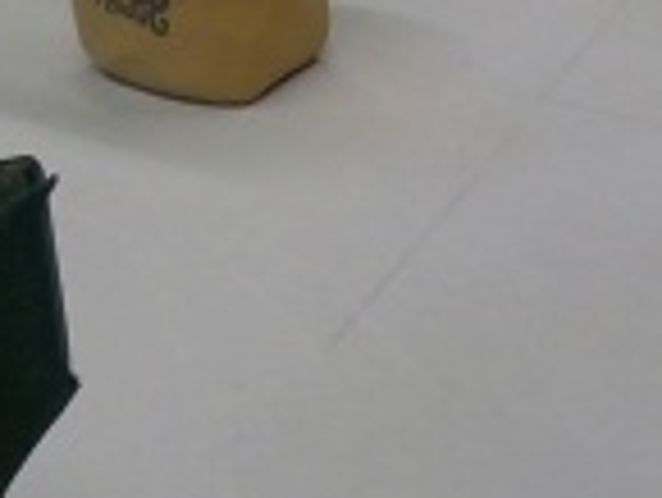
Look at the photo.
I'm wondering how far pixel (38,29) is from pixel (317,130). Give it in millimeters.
136 millimeters

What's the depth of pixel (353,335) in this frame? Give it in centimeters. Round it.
23 centimeters

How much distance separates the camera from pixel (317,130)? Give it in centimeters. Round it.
31 centimeters

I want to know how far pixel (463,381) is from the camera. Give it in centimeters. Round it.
22 centimeters

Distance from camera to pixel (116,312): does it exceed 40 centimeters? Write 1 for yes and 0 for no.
0

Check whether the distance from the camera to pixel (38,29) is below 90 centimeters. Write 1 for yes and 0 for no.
1

